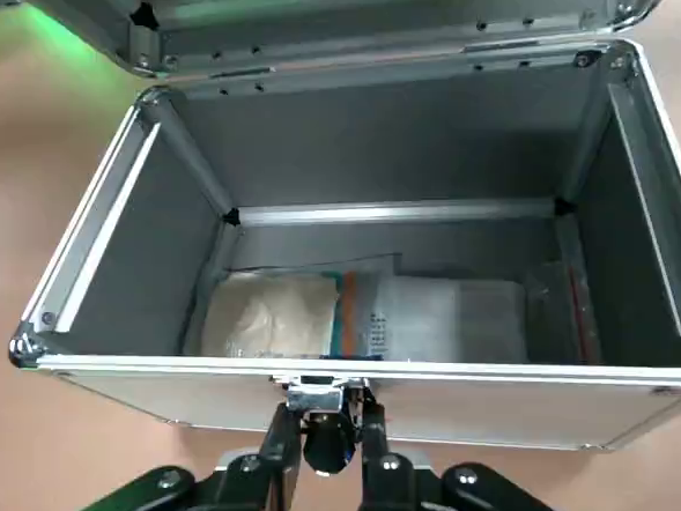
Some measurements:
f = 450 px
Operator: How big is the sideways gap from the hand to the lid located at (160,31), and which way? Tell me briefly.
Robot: Close to 3.8 inches left.
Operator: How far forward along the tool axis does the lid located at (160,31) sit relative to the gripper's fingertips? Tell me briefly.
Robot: Around 4.0 inches to go.
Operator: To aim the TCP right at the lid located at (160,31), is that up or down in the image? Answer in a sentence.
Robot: The gripper should go up.
